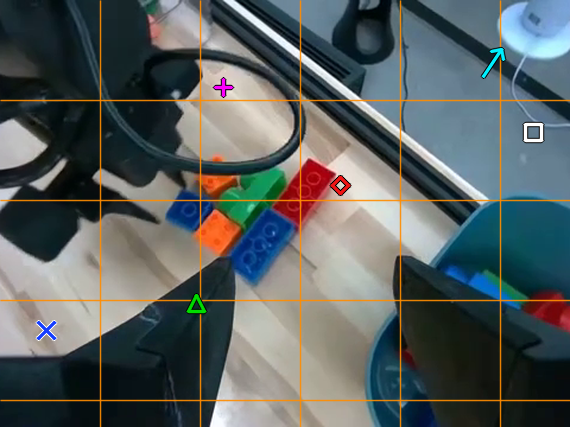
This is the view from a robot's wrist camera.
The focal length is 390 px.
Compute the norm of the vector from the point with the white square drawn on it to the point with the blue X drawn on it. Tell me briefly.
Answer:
Around 1550 mm.
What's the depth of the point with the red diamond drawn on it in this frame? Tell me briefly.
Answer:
384 mm.
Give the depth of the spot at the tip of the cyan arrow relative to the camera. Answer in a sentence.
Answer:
It's roughly 1494 mm from the lens.
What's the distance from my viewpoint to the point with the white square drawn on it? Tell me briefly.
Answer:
Depth: 1360 mm.
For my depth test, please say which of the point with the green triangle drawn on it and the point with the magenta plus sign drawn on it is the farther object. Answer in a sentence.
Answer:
the point with the magenta plus sign drawn on it
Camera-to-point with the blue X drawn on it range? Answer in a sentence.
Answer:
It's roughly 342 mm from the lens.
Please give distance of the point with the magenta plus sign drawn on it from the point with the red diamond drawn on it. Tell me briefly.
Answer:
Looks like 177 mm.
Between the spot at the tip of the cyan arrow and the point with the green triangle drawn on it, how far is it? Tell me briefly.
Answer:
Approximately 1792 mm.
